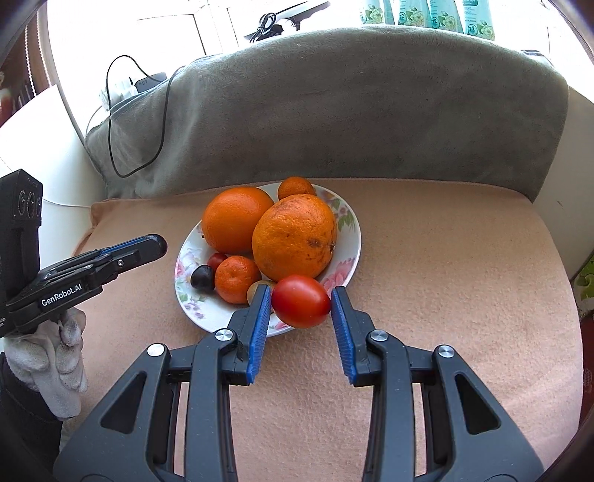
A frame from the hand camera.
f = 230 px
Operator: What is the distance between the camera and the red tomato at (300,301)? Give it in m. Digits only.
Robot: 0.112
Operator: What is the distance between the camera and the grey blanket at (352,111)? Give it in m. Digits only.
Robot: 0.197
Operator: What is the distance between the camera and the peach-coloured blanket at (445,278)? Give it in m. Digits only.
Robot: 0.163
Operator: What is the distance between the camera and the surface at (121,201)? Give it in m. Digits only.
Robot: 0.387
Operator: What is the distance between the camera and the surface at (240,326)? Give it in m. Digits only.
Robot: 0.086
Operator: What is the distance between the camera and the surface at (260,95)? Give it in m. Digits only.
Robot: 0.197
